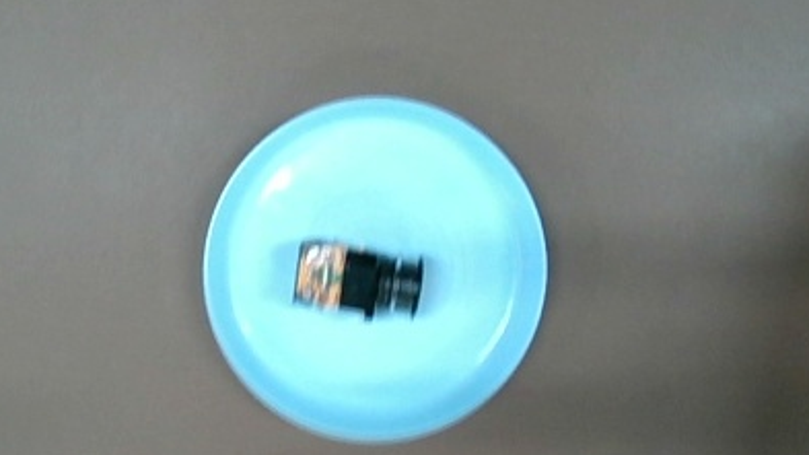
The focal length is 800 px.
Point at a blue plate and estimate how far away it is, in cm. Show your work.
Pixel: (381, 173)
Endpoints: (375, 97), (375, 441)
Span in the image = 441 - 97 = 344 px
Real span ≈ 18.8 cm
Distance = focal length · real span / span in the image = 800 · 18.8 / 344 = 43.7 cm
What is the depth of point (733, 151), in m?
0.44
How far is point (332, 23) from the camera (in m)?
0.43
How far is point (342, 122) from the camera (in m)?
0.42
